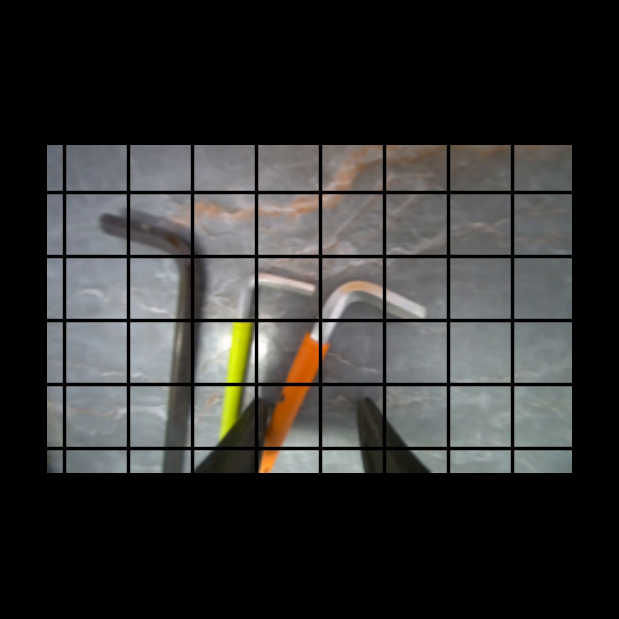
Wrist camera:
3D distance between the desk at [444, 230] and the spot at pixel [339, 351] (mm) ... 67
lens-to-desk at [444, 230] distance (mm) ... 78
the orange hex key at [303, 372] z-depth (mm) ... 82
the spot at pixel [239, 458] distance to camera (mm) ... 63
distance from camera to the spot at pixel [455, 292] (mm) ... 83
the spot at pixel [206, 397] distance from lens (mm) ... 97
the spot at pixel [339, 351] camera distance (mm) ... 90
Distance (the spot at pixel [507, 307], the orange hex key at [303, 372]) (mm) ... 97
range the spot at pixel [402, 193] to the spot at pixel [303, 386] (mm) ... 88
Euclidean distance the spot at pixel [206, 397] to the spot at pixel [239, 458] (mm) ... 46
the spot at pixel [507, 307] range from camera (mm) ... 84
